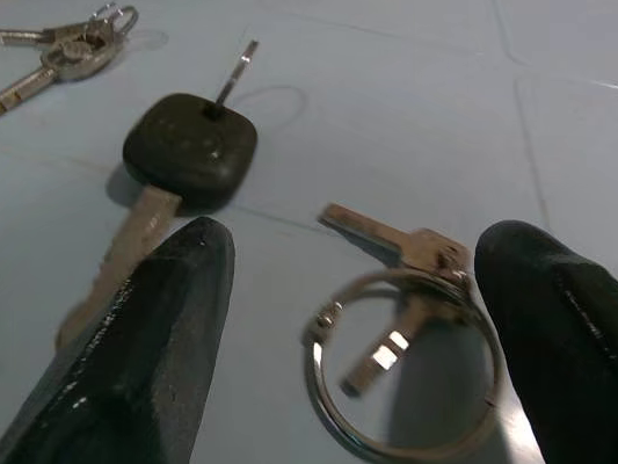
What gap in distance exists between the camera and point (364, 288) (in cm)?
11.6

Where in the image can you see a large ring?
[402,327]

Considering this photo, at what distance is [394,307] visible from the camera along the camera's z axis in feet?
0.37

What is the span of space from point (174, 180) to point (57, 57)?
0.07 meters

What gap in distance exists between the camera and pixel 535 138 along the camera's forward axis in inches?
6.04

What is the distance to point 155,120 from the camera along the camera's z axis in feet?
0.41

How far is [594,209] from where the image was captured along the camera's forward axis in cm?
13.5

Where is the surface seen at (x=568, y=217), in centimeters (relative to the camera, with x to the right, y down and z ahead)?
(7.6, -0.4, 13.2)

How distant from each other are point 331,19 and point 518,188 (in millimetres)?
106

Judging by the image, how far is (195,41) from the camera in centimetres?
17.0

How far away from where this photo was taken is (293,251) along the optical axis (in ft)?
0.39

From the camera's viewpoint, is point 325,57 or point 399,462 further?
point 325,57

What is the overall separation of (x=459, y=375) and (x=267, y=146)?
0.272 ft

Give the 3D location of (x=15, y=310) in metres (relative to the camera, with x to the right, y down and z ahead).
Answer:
(-0.064, 0.017, 0.105)

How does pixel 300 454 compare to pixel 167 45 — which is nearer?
pixel 300 454

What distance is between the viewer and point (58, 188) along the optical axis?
0.13 m

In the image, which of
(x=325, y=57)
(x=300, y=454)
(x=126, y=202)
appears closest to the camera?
(x=300, y=454)
